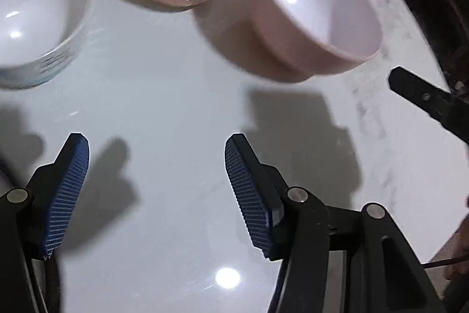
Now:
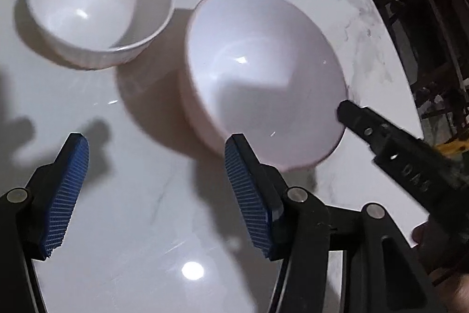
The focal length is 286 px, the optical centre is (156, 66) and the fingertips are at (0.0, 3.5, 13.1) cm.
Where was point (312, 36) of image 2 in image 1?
out of view
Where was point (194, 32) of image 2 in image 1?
out of view
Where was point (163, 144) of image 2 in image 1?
[246, 70]
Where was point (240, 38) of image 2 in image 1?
out of view
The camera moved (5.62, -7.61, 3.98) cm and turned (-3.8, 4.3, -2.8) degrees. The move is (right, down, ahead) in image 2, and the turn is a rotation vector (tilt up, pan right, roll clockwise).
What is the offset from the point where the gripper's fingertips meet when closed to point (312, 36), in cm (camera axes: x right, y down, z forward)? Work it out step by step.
In image 1: out of view, so can't triangulate
Depth by eye ≈ 23.3 cm
Right of the camera ≈ 14.3 cm
Down from the camera ≈ -2.7 cm
Offset = (right, down, depth) - fingertips = (14.3, -2.7, 23.3) - (0.0, 3.5, 13.1) = (14.3, -6.2, 10.2) cm
Would the fingertips close on that exact spot? no
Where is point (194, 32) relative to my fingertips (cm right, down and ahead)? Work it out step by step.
In image 1: out of view, so can't triangulate
Depth by eye ≈ 20.5 cm
Right of the camera = (x - centre x) * depth / focal length = (194 - 156) * 20.5 / 286 = 2.7 cm
Down from the camera = (y - centre y) * depth / focal length = (32 - 66) * 20.5 / 286 = -2.4 cm
Offset = (right, down, depth) - fingertips = (2.7, -2.4, 20.5) - (0.0, 3.5, 13.1) = (2.7, -5.9, 7.4) cm
Would the fingertips close on that exact spot? no
